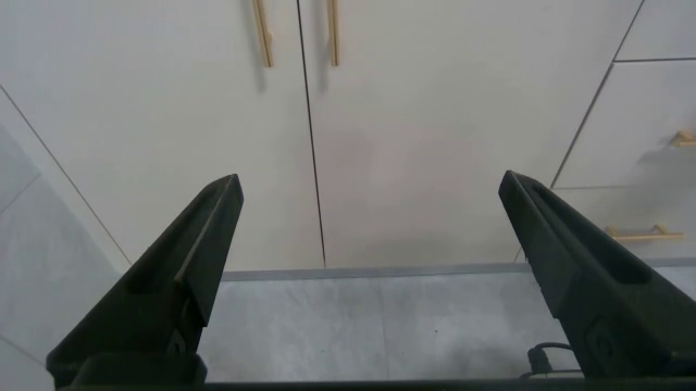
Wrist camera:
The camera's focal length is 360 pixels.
Operator: What distance is the point at 671,146 from the camera at (cm)? Just the number.
Robot: 54.2
Operator: Camera distance of the double cabinet doors seen at 305,130 (cm)? Just the number.
Robot: 49.0
Operator: Estimate the distance from the camera to the point at 73,207. Report lengths in cm. Just the number.
Robot: 56.6
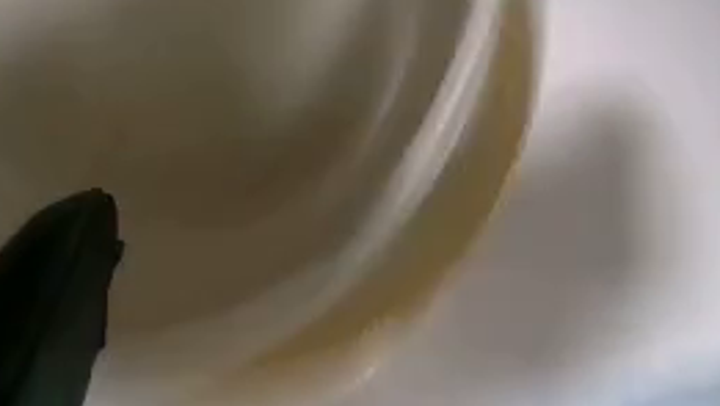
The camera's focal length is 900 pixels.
Operator: What distance is the point at 495,258 from the camera at (cm)? Just the number.
Robot: 19.0
Operator: Camera distance of the point at 577,299 (cm)? Just the number.
Robot: 18.1
Operator: Estimate the distance from the camera to the point at 547,117. Report lengths in cm. Just the number.
Robot: 18.8
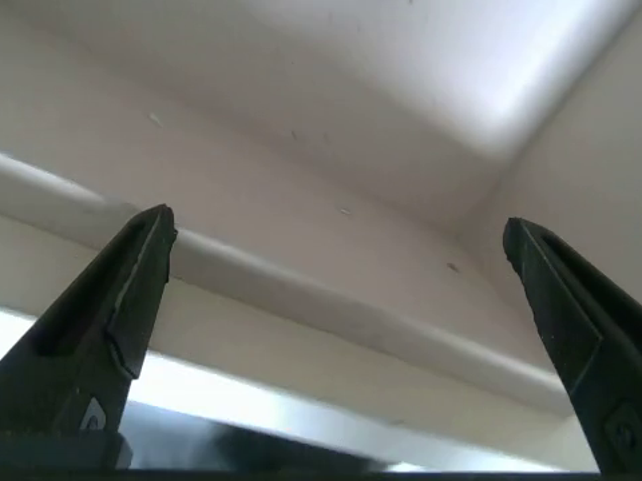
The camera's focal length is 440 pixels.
Operator: What distance is the point at 137,39 from the camera at (cm)? Just the number.
Robot: 21.4
Operator: Camera distance of the point at 574,28 (cm)? Just the number.
Robot: 24.3
Operator: Estimate the distance from the camera to the point at 637,122. Report lengths in cm. Just the number.
Robot: 22.0
